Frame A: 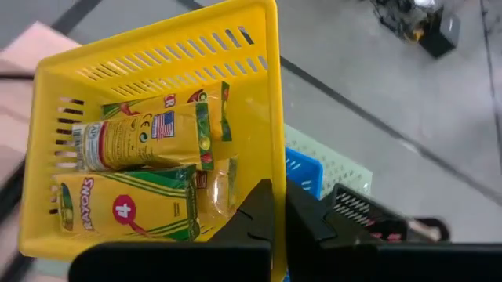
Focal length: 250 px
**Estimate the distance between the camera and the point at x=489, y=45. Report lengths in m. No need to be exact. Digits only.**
3.2

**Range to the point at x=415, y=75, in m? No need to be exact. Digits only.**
2.4

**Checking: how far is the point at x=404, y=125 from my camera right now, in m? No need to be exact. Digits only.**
2.0

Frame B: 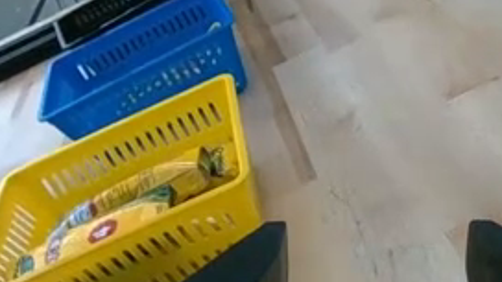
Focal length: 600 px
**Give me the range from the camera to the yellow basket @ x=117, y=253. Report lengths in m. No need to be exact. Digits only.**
0.3

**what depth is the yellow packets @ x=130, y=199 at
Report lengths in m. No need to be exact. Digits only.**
0.3

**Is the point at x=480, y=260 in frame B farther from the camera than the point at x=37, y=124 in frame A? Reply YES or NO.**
NO.

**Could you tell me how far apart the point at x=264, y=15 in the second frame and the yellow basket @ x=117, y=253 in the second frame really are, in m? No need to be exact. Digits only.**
0.3

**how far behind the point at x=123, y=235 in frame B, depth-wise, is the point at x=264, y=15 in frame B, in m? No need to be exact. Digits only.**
0.3

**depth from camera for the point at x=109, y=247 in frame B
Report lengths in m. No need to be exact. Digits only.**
0.3

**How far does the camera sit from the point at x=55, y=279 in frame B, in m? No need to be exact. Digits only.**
0.3

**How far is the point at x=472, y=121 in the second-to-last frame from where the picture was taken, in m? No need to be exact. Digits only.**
2.6

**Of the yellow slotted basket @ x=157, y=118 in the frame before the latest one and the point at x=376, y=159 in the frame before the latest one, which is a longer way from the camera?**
point at x=376, y=159 in the frame before the latest one

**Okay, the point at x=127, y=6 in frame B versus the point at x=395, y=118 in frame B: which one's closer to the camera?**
point at x=395, y=118 in frame B

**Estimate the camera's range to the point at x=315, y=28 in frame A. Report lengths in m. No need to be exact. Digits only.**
1.9

